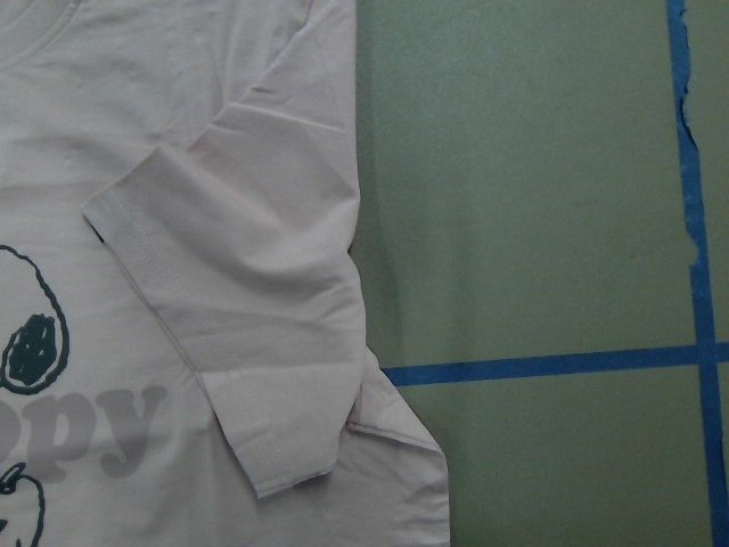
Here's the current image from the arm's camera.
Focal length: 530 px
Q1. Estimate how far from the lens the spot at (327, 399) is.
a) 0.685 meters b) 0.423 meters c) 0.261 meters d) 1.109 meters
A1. c)

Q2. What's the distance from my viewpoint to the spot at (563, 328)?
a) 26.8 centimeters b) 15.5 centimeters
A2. a)

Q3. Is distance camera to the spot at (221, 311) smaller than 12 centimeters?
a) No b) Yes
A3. a)

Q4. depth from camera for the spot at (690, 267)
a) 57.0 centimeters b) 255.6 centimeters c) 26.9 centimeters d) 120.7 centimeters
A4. c)

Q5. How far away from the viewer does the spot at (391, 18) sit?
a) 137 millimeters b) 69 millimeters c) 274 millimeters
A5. c)

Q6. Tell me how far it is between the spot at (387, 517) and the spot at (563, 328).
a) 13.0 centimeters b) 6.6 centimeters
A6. a)

